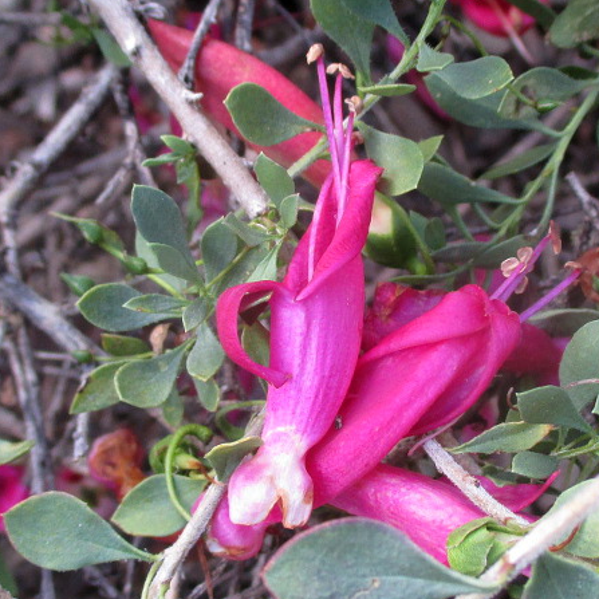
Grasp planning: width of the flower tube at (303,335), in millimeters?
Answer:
Maybe 14 mm.
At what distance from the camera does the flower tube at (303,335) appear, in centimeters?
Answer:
12.7 cm or so.
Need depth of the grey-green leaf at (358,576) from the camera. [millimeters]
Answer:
Estimated at 102 mm.
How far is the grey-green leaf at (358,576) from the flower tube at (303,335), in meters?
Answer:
~0.031 m
